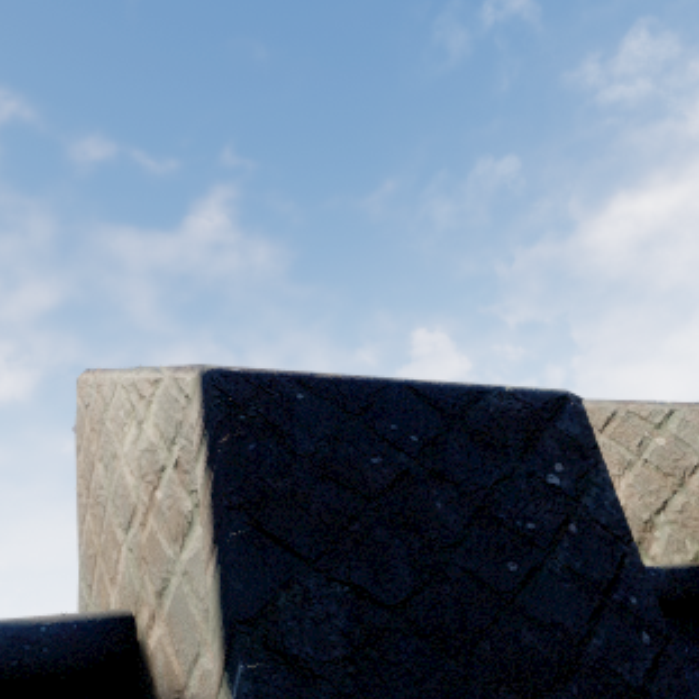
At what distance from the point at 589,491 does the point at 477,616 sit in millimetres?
621

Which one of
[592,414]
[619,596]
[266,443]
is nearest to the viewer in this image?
[266,443]

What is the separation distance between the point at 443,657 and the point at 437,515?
1.09 feet

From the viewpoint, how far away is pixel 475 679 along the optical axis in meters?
1.77

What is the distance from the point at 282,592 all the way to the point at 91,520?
1.10 metres

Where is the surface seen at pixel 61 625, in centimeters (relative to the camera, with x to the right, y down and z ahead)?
(-75, 72, 181)

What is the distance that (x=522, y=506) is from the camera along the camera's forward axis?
2.10 m

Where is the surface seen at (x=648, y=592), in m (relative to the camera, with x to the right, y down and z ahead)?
(0.82, 0.68, 2.21)

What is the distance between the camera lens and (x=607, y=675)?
1.99 m

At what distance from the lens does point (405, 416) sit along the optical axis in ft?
6.61

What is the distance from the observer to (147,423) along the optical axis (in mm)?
1979

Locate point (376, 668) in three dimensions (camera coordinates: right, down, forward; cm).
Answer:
(5, 70, 164)

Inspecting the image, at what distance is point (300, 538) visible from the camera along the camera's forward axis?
1675 millimetres

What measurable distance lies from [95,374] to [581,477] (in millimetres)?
1681

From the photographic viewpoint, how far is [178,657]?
1.65 metres

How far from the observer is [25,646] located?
1.74m

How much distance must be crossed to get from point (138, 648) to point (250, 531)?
572mm

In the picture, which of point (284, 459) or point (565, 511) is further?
point (565, 511)

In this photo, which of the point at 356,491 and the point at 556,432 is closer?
the point at 356,491

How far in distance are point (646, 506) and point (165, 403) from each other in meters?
2.56

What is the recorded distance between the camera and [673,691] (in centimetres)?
209

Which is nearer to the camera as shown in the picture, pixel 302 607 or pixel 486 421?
pixel 302 607

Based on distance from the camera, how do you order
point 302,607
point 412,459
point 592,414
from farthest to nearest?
1. point 592,414
2. point 412,459
3. point 302,607
